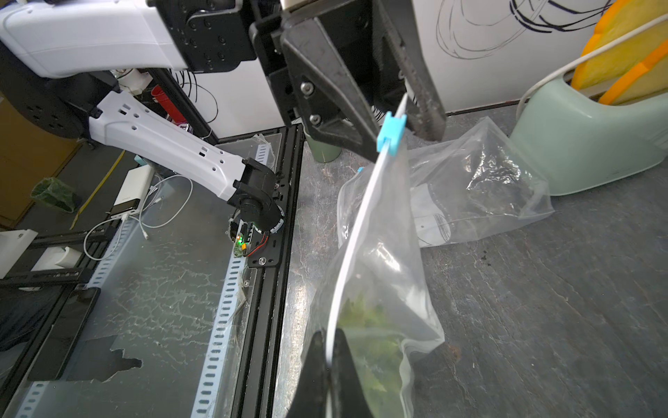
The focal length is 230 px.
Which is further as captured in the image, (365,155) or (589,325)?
(589,325)

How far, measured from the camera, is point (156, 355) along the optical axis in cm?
42.8

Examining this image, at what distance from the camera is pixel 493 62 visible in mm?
545

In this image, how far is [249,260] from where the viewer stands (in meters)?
0.479

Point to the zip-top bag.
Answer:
(383, 253)

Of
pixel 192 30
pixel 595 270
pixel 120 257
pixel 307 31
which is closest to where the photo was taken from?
pixel 307 31

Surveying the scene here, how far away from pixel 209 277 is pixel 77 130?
0.306 meters

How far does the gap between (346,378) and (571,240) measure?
19.43 inches

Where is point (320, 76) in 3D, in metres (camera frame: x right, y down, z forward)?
(-0.003, -0.061, 0.116)

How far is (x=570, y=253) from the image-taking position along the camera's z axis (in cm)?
36.5

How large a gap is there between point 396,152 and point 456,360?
35.1 cm

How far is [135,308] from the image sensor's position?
49.2cm

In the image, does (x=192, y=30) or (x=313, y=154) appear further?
(x=313, y=154)

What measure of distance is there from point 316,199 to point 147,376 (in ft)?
1.431

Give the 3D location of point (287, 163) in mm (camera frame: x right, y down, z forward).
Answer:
(-105, -108, 615)

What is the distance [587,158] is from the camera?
13.11 inches

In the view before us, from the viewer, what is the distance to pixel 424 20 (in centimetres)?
48.8

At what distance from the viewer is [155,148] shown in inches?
13.33
